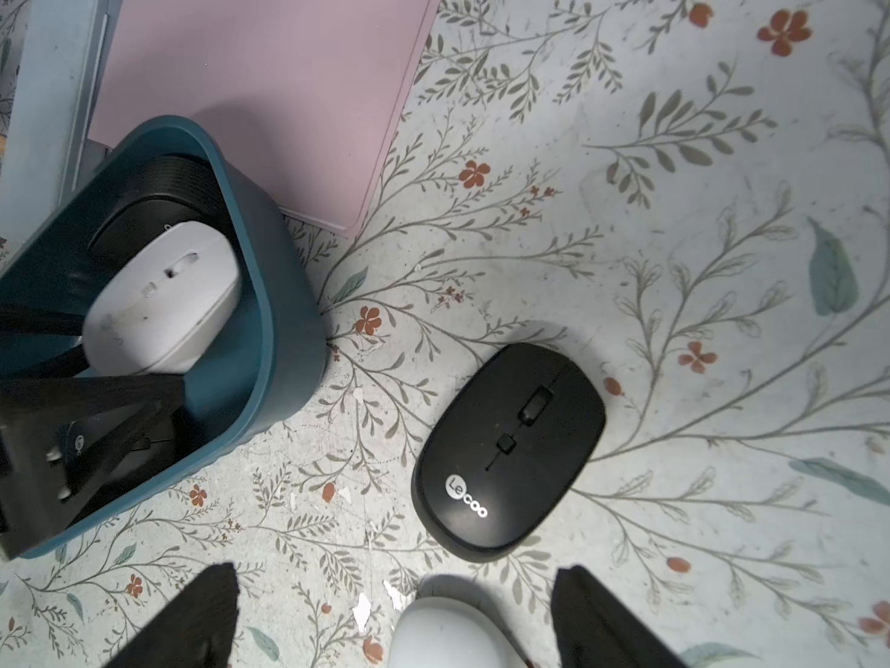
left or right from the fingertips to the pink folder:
left
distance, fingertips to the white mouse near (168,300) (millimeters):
172
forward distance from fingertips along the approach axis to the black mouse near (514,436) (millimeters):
75
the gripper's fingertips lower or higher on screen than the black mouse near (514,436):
lower
